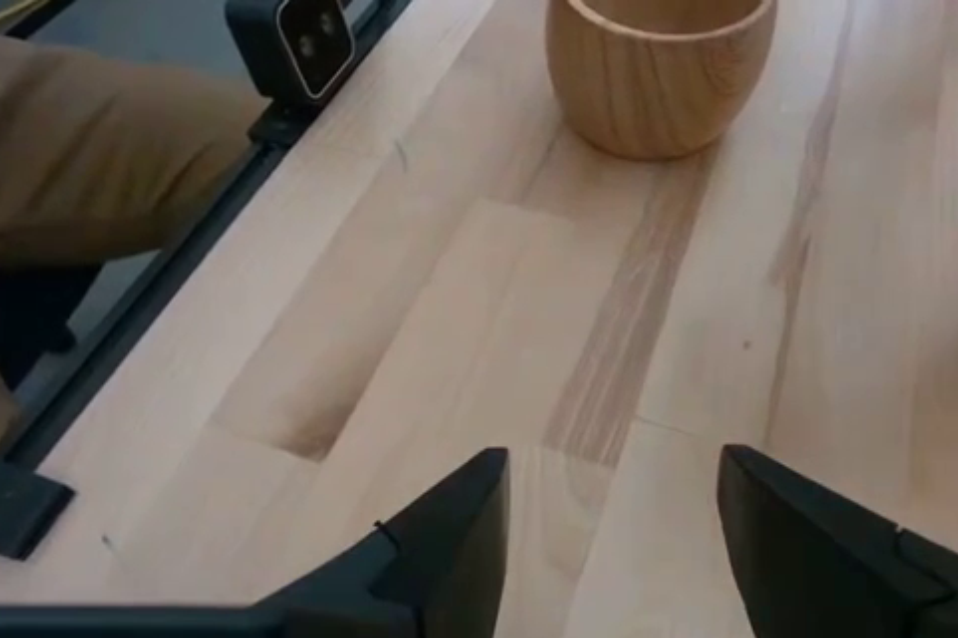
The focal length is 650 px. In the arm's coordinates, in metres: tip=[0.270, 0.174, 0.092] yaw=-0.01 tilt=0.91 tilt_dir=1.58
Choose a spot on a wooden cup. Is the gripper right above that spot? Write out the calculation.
Wooden cup: pixel (662, 72)
Spot straight below the gripper: (597, 597)
Offset right in the image ≈ 0.030 m
Offset up in the image ≈ 0.178 m
Image right, in the arm's axes = (cos(yaw), sin(yaw)) = (cos(-0.01), sin(-0.01)) = (1.000, -0.010)
Image up, in the arm's axes = (-sin(yaw), cos(yaw)) = (0.010, 1.000)
Move = offset right × image right + offset up × image up = 0.030 × (1.000, -0.010) + 0.178 × (0.010, 1.000) = (0.032, 0.178) m
Goal = tip + move = (0.270, 0.174) + (0.032, 0.178) = (0.302, 0.352) m
Length of the move = √(0.032² + 0.178²) = 0.181 m
Lined up (within 0.02 m)? 0.181 ≥ 0.02, so no
